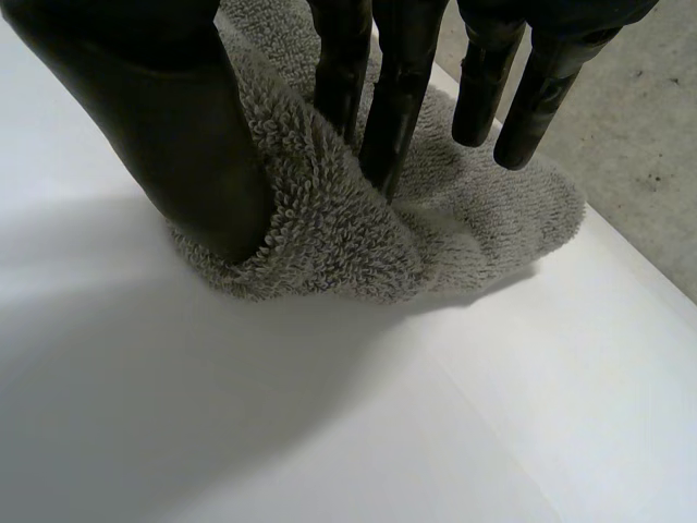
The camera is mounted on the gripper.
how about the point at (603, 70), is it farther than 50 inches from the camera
No.

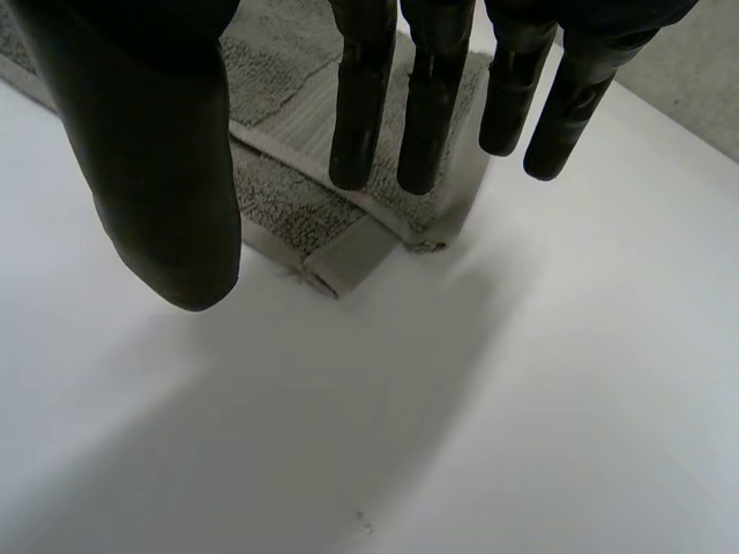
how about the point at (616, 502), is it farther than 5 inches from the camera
Yes.

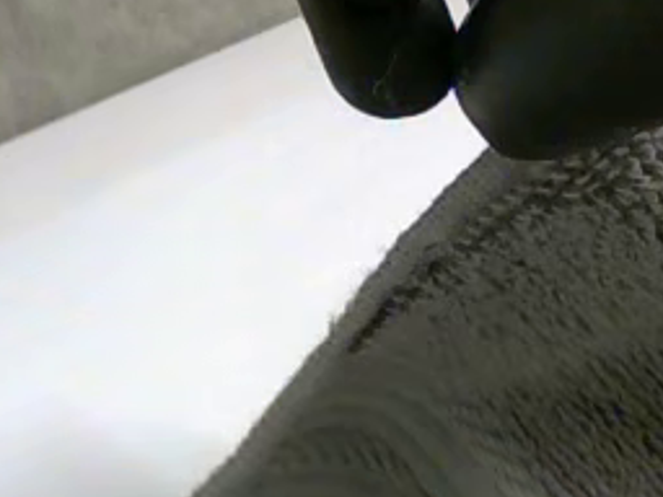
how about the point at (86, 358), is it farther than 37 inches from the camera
No.

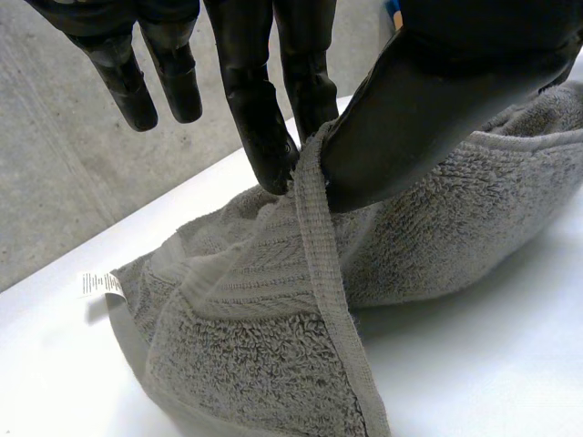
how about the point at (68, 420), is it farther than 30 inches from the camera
No.

